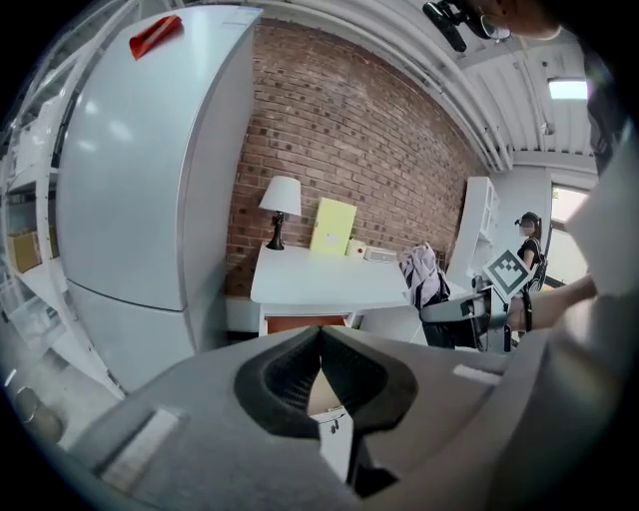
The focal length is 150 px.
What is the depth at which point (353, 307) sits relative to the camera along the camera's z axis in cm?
48.7

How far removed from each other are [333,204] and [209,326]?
85.9 centimetres

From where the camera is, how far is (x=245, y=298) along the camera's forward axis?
35.72 inches

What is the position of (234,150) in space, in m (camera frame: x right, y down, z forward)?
(-0.350, -0.436, 0.513)

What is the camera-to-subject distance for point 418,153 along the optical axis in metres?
1.00

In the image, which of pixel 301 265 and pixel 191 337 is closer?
pixel 191 337

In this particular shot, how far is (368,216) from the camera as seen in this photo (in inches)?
40.07

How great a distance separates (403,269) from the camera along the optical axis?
0.876ft

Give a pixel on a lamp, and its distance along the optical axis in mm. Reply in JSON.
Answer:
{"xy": [281, 200], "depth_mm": 641}

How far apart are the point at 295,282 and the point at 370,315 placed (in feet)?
2.94

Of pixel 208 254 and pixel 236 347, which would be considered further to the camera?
pixel 208 254

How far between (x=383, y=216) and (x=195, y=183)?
43.81 inches

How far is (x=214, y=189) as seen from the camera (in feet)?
1.35

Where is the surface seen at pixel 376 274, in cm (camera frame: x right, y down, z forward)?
(29.4, 10.6, 71.4)

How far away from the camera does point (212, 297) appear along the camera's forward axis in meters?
0.55

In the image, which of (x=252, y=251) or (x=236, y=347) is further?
(x=252, y=251)

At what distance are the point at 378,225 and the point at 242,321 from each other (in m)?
1.19

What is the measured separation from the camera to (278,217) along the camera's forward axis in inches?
28.74
